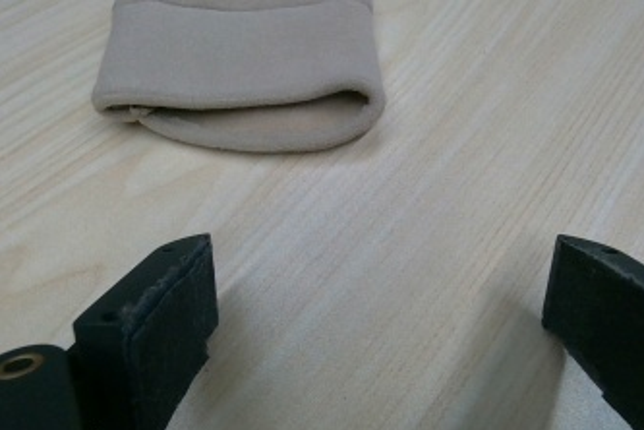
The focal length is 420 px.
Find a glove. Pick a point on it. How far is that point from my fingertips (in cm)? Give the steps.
Where the fingertips would meet: pixel (380, 260), depth ≈ 11.4 cm
Glove: pixel (240, 74), depth ≈ 13.6 cm
Forward = object depth - fingertip depth = 13.6 - 11.4 = 2.2 cm
Right of the fingertips ≈ -4.3 cm
Down from the fingertips ≈ -5.9 cm
Total distance = sqrt(forward^2 + right^2 + down^2) = sqrt(2.2^2 + (-4.3)^2 + (-5.9)^2) = 7.6 cm
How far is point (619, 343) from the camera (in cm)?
7.2
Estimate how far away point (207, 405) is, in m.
0.096
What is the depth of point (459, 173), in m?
0.125
